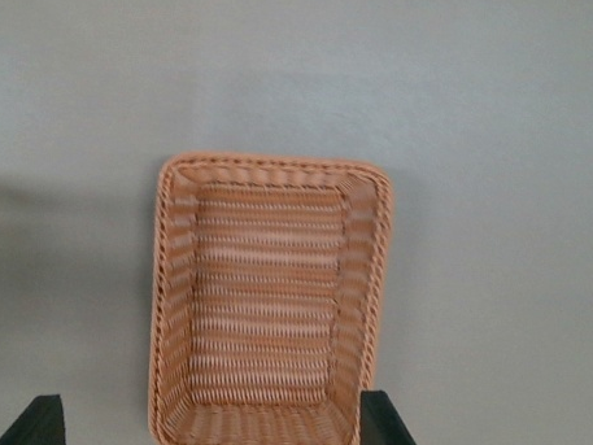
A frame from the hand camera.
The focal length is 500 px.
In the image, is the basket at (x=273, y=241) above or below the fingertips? above
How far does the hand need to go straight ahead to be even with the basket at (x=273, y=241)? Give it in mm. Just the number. 417
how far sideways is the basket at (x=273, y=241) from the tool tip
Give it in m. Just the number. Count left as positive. -0.046
